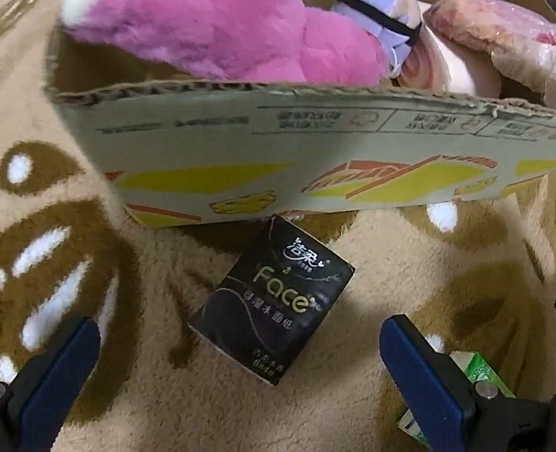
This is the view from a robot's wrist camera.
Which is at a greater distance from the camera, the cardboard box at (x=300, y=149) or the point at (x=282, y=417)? The point at (x=282, y=417).
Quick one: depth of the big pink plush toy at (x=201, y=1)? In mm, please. Approx. 68 mm.
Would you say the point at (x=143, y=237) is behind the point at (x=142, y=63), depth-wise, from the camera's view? Yes.
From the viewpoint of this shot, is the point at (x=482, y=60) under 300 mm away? Yes.
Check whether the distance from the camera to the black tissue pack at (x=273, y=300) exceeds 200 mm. No.
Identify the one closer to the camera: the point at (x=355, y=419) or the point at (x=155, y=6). The point at (x=155, y=6).
